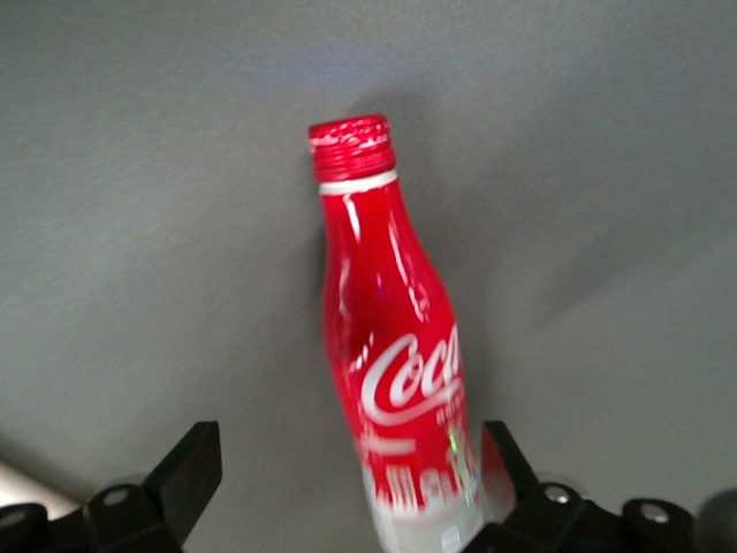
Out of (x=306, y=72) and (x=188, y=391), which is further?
(x=188, y=391)

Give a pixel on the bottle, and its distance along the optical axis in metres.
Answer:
(396,357), 0.150 metres

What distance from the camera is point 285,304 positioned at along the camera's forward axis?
188 millimetres

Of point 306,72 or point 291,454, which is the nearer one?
point 306,72

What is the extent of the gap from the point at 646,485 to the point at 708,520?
2.8cm

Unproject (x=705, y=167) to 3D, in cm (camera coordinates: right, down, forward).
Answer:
(13.1, -4.3, 17.4)

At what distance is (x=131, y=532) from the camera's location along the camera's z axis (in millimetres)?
79

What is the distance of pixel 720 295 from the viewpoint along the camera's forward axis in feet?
0.639

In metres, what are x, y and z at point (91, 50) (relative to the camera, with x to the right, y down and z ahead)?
(-0.097, -0.078, 0.151)

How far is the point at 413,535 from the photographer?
0.175 metres

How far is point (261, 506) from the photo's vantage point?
0.227 metres

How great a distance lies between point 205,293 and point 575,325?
0.529ft

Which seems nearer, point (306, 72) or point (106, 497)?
point (106, 497)

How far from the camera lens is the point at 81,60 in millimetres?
152

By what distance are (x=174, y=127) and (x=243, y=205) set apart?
0.037 metres

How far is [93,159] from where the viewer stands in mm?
164

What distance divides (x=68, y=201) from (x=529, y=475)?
0.184m

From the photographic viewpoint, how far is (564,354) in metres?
0.202
